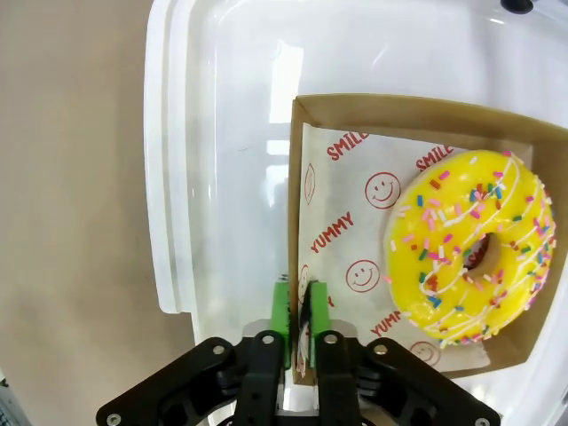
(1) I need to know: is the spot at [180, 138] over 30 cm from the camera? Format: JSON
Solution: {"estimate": false}
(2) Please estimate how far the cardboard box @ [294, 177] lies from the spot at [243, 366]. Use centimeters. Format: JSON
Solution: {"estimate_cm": 7.1}
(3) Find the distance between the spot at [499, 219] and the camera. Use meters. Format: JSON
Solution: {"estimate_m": 0.116}
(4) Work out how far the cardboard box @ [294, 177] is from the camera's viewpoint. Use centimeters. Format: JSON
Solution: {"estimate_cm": 12.2}
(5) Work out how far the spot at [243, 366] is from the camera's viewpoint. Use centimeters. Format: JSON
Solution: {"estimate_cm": 9.8}
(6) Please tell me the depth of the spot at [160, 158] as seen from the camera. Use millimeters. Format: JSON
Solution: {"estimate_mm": 133}
